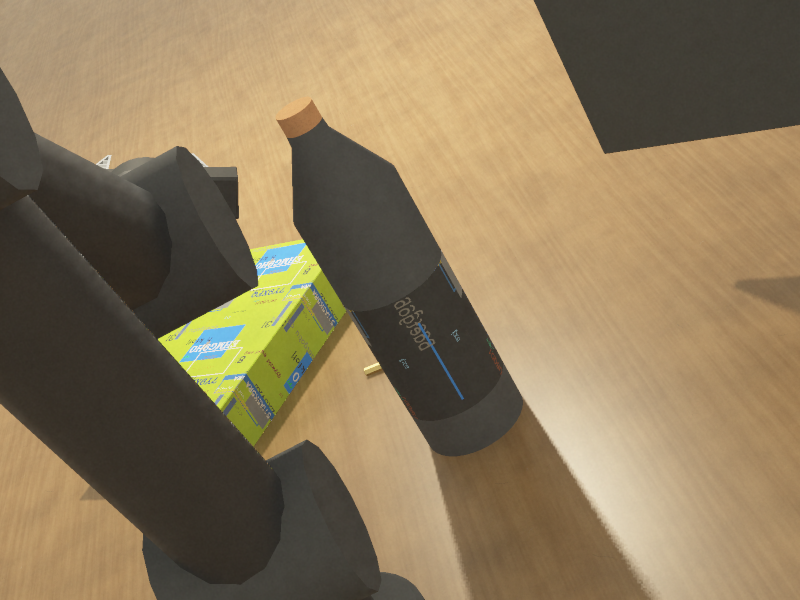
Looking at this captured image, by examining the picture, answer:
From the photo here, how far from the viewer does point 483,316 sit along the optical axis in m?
1.20

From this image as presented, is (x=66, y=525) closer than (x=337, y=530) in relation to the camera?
No

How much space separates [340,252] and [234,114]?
46.76 inches

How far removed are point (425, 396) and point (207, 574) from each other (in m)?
0.29

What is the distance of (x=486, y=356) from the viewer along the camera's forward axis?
1016 mm

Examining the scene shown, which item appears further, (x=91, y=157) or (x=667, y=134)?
(x=91, y=157)

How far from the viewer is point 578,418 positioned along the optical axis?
100.5 centimetres

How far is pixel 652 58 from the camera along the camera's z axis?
1.01m

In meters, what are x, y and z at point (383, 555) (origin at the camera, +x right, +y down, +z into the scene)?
(-0.013, 0.196, 0.983)

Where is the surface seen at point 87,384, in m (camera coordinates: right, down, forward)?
(-0.157, 0.042, 0.641)

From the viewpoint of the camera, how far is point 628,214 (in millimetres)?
1224

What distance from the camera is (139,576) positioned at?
44.05 inches

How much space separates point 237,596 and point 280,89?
139.6 centimetres

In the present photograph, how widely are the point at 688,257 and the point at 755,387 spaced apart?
0.21 metres

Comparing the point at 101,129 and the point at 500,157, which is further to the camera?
the point at 101,129

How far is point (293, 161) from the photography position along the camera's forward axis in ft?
3.09

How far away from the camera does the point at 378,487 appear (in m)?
1.06
